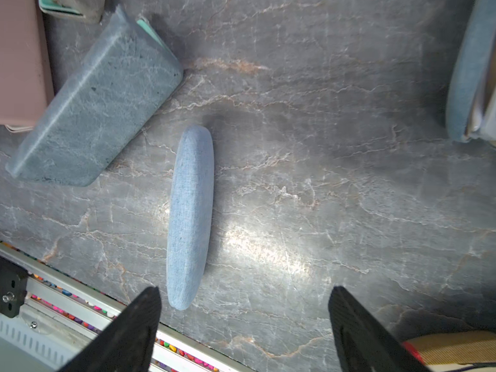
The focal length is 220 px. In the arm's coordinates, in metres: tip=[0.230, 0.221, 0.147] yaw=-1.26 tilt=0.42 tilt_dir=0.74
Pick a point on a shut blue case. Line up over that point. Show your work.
Shut blue case: at (190, 218)
Spot straight below the gripper: (266, 219)
Error right in the image ~ -0.059 m
Error up in the image ~ 0.013 m
Image right, in the arm's axes = (cos(yaw), sin(yaw)) = (cos(-1.26), sin(-1.26)) = (0.306, -0.952)
Image up, in the arm's axes = (-sin(yaw), cos(yaw)) = (0.952, 0.306)
Move = error right * image right + error up * image up = -0.059 * (0.306, -0.952) + 0.013 * (0.952, 0.306) = (-0.006, 0.060) m
New position = tip + move = (0.230, 0.221) + (-0.006, 0.060) = (0.224, 0.281) m
Distance to move = sqrt((-0.006)**2 + 0.060**2) = 0.060 m
Lined up before the move (within 0.02 m)? 0.060 >= 0.02, so no
